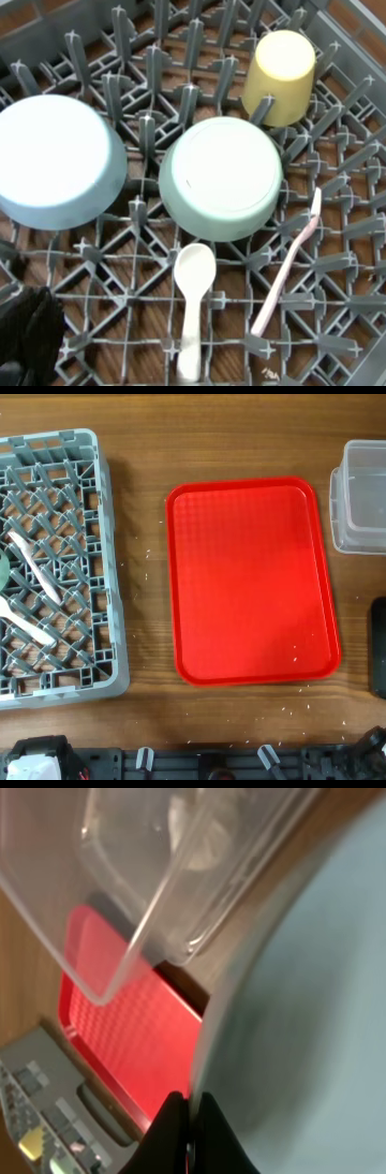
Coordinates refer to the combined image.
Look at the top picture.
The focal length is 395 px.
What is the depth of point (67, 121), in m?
0.33
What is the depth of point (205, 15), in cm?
48.1
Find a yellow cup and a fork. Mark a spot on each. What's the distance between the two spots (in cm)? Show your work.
Yellow cup: at (281, 71), depth ≈ 37.0 cm
Fork: at (281, 279), depth ≈ 37.8 cm
Gap in the image plane ≈ 19.8 cm
Depth gap = 37.8 - 37.0 = 0.8 cm
Distance = √(gap in the image plane² + depth gap²) = √(19.8² + 0.8²) = 19.8 cm
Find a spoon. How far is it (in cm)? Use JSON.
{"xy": [194, 301], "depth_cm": 36.0}
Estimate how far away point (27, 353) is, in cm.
8.3
